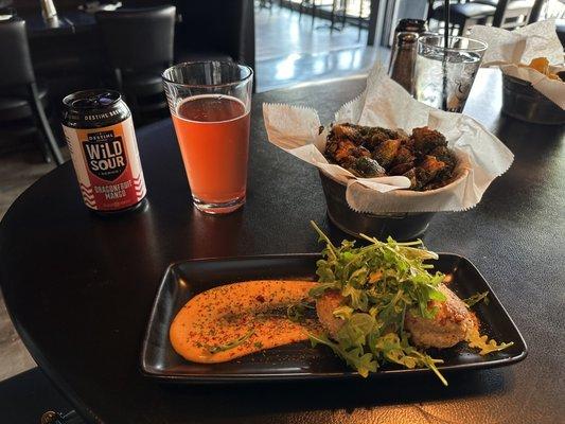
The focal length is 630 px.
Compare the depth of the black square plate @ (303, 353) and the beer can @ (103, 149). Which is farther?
My answer is the beer can.
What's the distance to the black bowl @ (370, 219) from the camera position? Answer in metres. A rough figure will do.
The black bowl @ (370, 219) sits about 0.58 m away.
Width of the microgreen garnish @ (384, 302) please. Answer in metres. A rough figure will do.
Close to 0.11 m.
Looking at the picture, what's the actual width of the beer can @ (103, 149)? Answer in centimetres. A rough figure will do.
About 6 cm.
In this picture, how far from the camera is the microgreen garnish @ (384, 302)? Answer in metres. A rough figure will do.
About 0.48 m.
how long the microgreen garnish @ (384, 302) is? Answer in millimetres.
Looks like 166 mm.
